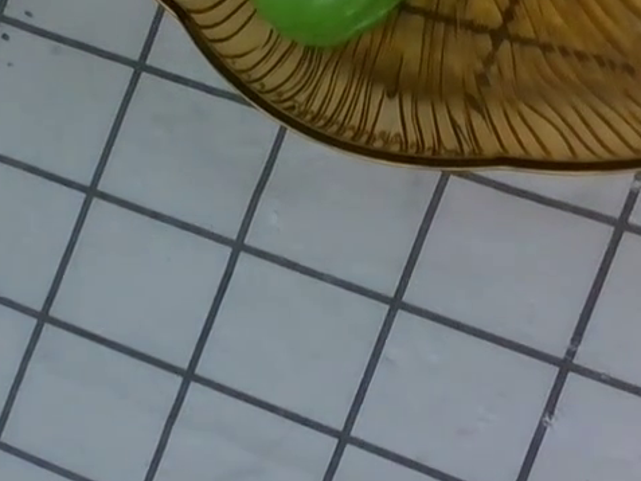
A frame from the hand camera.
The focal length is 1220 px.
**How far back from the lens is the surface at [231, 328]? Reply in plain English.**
The picture puts the surface at [231, 328] at a depth of 35.4 centimeters.

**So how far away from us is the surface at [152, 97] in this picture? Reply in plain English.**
The estimated depth of the surface at [152, 97] from the camera is 36.8 centimeters.

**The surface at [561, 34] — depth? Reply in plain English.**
The surface at [561, 34] sits 35.4 centimeters from the camera.

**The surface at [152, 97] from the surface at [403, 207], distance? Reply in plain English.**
A straight line from the surface at [152, 97] to the surface at [403, 207] would be 8.3 centimeters long.

